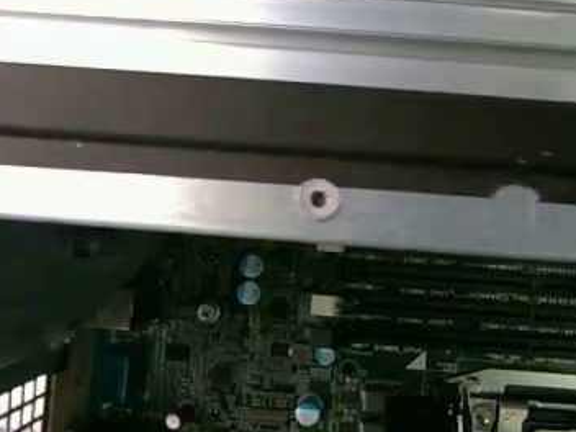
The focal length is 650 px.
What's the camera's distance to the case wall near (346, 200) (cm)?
7.5
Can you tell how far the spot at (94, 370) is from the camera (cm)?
22.4
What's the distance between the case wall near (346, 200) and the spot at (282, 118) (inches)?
0.5
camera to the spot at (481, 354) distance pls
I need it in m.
0.218
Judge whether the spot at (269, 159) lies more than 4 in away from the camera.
no
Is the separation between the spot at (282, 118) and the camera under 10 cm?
yes
